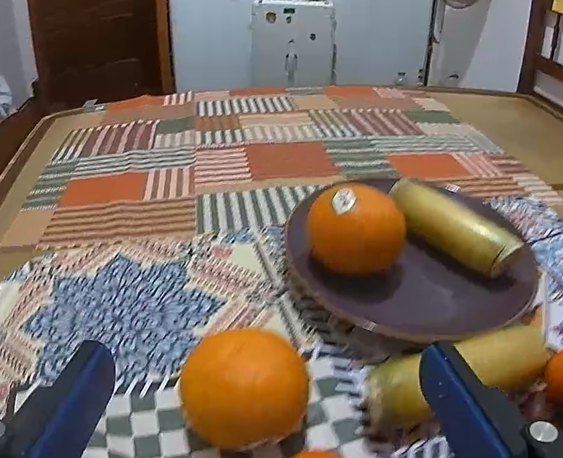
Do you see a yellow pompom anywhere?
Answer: No.
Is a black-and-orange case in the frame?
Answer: No.
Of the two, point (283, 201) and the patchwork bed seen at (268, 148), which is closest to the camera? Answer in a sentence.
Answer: It's point (283, 201).
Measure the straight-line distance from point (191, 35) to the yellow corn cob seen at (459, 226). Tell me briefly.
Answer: About 1968 mm.
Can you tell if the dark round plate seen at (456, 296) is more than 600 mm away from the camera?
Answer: No.
